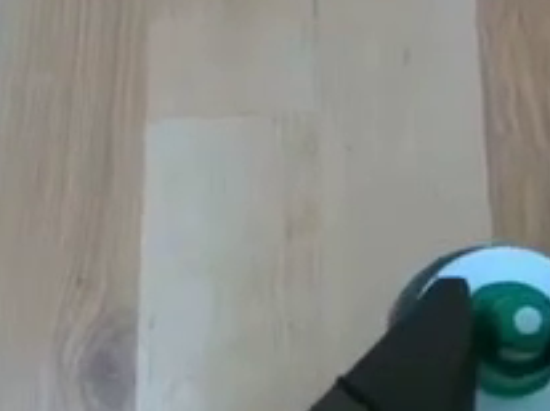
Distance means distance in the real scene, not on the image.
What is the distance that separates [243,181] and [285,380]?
0.167 feet

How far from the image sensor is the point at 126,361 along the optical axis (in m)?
0.217

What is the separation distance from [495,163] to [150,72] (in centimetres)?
9.3

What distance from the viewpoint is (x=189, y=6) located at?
237 mm

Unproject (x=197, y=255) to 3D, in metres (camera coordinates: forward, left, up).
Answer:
(0.221, 0.018, -0.012)

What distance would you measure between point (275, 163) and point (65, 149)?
0.053 m

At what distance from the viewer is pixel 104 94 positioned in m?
0.234

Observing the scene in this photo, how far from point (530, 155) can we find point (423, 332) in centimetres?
14.2

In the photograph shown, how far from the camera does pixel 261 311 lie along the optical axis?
8.50 inches

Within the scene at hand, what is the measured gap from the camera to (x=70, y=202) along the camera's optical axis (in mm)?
228

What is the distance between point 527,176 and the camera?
216mm

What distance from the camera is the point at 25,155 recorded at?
0.232 meters

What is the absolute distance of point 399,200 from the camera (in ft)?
0.716

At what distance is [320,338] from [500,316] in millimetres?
118

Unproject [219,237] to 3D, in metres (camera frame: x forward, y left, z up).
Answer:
(0.221, 0.013, -0.008)

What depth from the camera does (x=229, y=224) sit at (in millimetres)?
222

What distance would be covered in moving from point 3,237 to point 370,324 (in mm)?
92

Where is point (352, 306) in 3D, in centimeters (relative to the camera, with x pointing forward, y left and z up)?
(21.4, -2.0, -2.5)
